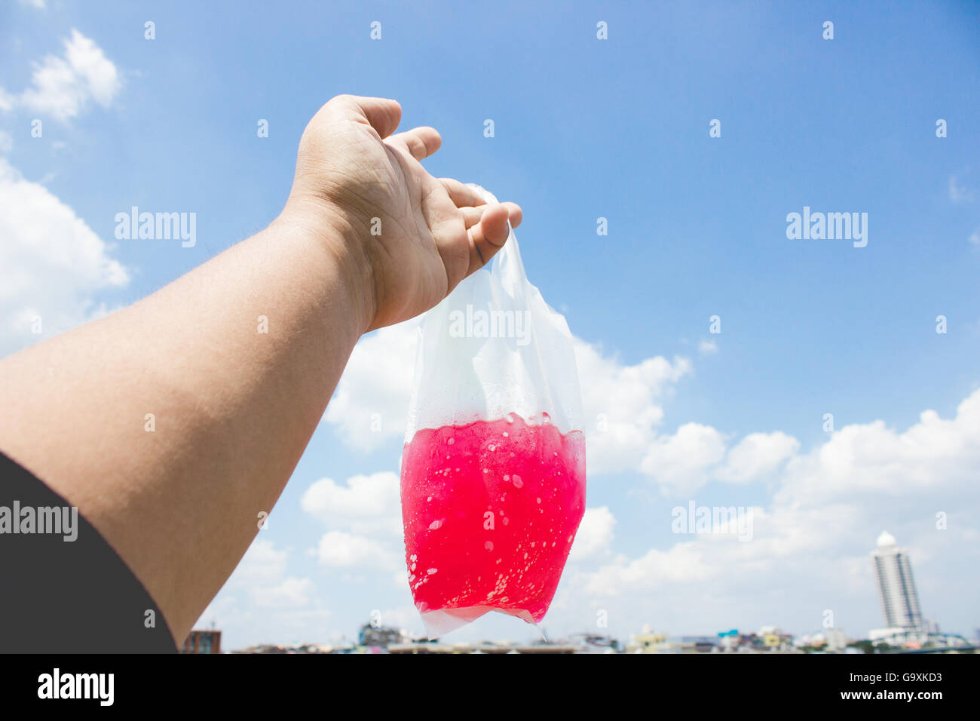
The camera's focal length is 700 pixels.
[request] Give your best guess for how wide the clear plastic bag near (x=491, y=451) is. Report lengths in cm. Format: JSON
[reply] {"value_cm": 10.5}
